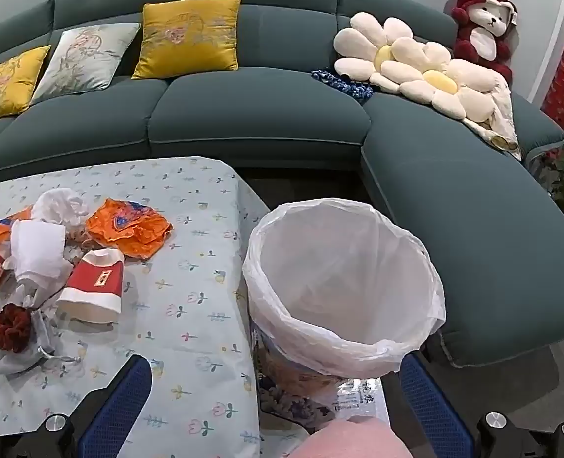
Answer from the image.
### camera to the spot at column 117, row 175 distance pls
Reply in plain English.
The depth is 0.505 m.

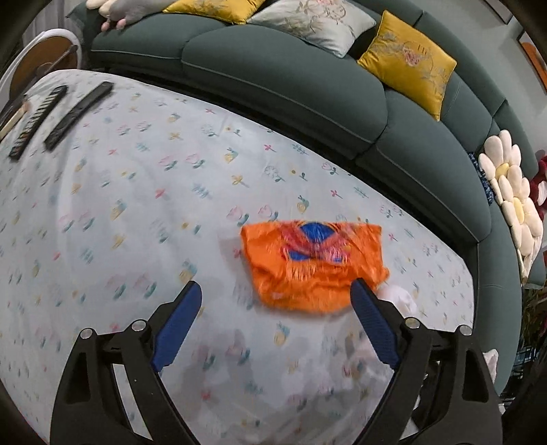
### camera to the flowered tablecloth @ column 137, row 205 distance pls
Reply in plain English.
The depth is 0.174 m.

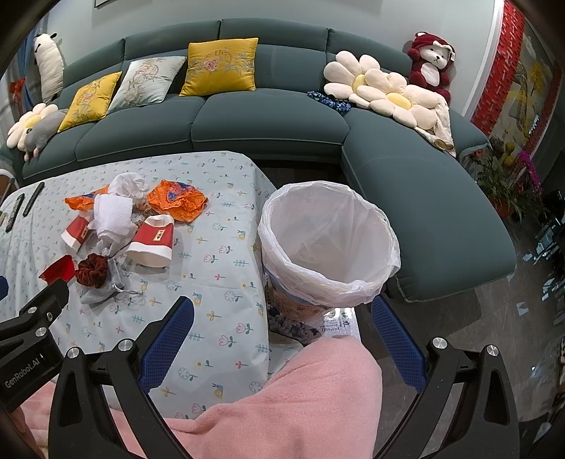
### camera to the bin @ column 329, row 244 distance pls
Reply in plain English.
The depth is 0.555 m.

